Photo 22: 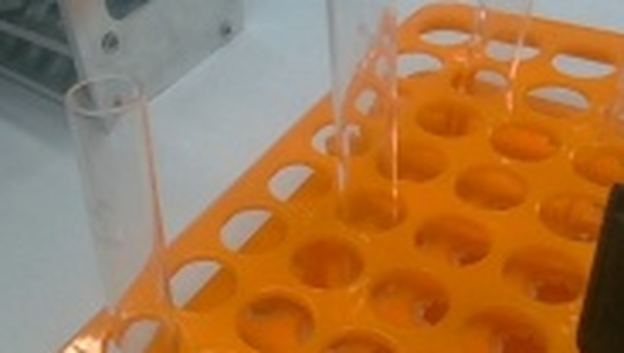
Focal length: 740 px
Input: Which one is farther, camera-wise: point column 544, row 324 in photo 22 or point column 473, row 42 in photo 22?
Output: point column 473, row 42 in photo 22
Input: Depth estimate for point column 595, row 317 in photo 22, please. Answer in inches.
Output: 3.6
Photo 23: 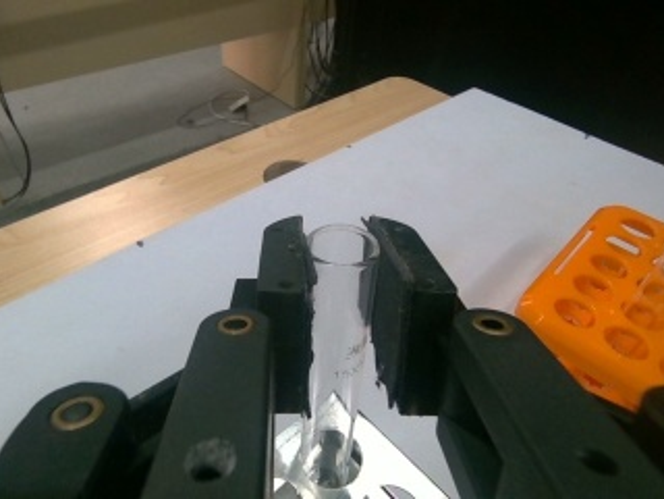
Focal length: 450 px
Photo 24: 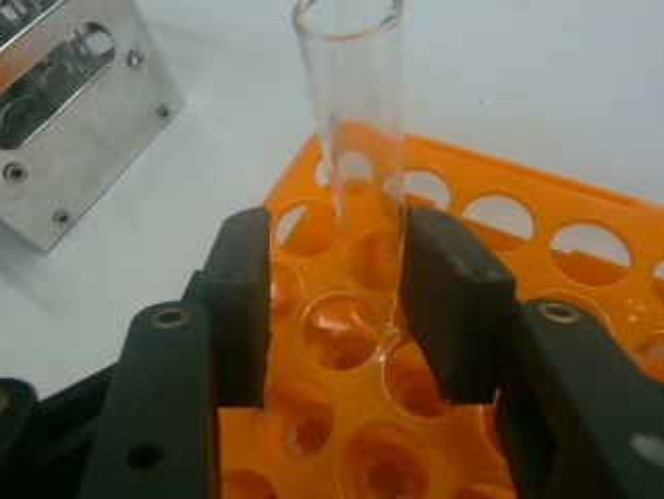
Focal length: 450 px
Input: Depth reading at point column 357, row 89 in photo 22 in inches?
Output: 7.0
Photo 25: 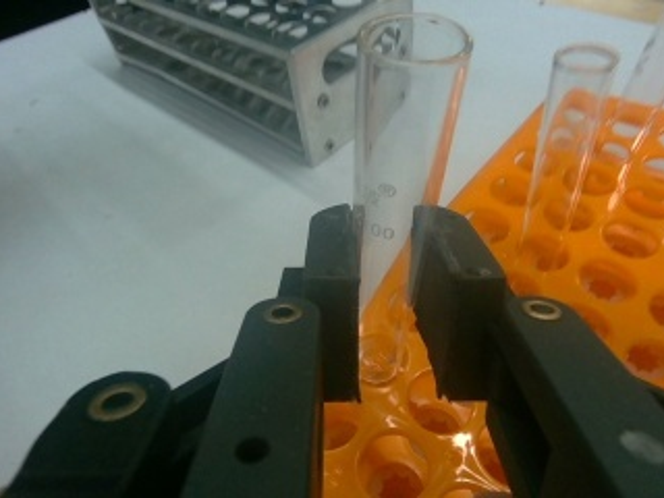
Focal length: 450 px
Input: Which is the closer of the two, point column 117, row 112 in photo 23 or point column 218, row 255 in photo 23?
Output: point column 218, row 255 in photo 23
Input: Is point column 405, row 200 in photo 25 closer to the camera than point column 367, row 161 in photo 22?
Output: yes
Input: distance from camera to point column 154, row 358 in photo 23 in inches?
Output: 9.1
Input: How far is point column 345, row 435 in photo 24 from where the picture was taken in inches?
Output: 3.8
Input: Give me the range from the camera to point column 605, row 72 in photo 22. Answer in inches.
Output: 10.6
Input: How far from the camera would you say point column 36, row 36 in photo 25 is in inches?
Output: 18.2
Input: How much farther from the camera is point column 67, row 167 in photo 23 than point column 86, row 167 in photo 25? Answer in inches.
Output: 45.2
